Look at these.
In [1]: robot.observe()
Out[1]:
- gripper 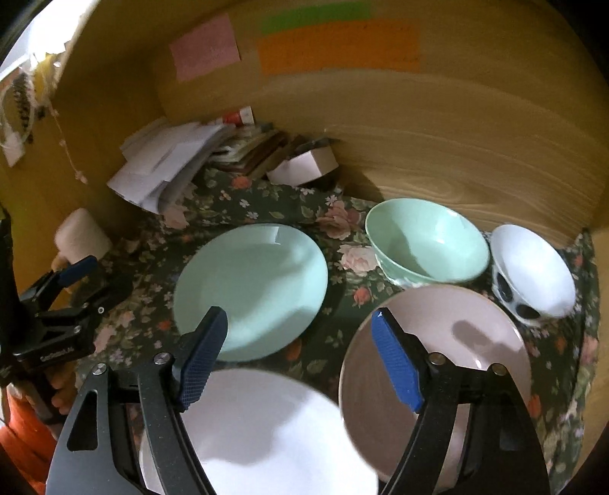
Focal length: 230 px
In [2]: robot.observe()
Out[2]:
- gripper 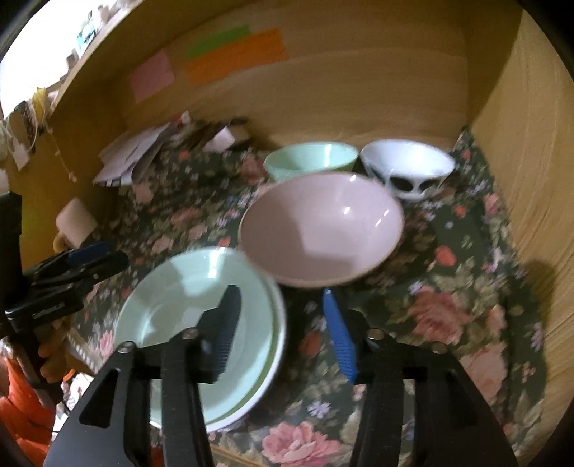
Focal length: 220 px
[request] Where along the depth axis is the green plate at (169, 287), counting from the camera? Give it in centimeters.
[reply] about 23.2 cm
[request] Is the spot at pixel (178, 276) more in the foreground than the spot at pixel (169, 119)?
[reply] yes
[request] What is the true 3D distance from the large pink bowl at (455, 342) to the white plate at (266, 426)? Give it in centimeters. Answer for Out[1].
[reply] about 17.8 cm
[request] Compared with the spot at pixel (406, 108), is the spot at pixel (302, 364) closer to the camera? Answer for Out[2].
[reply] yes
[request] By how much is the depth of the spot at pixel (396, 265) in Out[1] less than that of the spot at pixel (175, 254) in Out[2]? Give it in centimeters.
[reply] 11.5 cm
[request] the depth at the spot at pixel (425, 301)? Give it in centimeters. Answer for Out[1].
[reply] about 16.8 cm
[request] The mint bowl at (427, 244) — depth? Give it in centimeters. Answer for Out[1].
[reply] about 26.7 cm
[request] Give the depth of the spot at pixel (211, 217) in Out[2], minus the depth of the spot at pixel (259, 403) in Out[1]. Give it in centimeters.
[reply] 18.6 cm
